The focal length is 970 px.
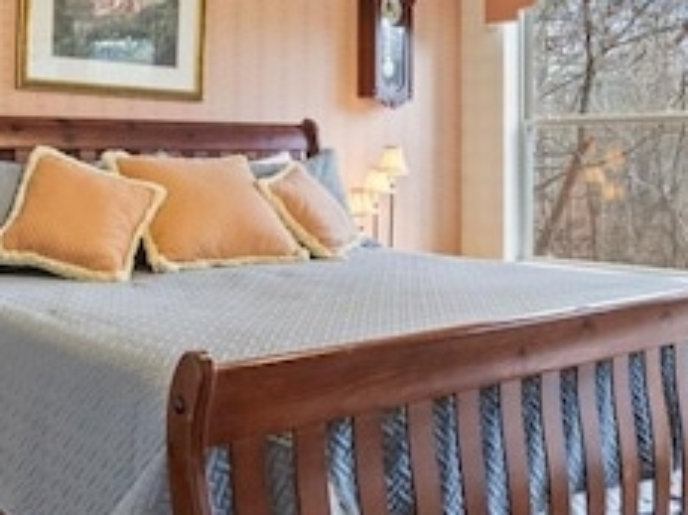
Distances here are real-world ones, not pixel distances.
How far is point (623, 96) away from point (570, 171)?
1.54ft

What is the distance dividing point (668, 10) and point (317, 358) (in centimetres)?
357

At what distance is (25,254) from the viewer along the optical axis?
2937 mm

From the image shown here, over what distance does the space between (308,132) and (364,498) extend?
2.91m

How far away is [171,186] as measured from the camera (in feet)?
10.8

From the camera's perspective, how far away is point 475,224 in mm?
5207

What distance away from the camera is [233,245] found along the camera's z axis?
130 inches

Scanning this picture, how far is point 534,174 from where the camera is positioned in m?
5.09

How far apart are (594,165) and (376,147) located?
108cm

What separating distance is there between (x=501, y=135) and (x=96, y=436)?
3628 mm

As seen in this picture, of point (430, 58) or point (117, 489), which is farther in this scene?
point (430, 58)

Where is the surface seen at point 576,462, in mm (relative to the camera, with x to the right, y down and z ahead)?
(482, 422, 2093)

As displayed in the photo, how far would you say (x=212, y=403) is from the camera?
1456mm

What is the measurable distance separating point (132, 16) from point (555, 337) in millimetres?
2543

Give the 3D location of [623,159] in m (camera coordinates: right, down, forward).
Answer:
(1.36, -0.49, 4.73)

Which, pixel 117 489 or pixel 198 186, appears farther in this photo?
pixel 198 186

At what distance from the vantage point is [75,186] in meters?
3.09

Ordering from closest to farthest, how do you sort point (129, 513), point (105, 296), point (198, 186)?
point (129, 513) → point (105, 296) → point (198, 186)

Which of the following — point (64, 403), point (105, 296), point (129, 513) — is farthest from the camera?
point (105, 296)

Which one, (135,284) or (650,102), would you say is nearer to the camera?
(135,284)

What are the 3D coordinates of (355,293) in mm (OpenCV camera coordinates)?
(30, 92, 2691)

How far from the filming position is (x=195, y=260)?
3.20 m

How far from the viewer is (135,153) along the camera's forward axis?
3781 millimetres
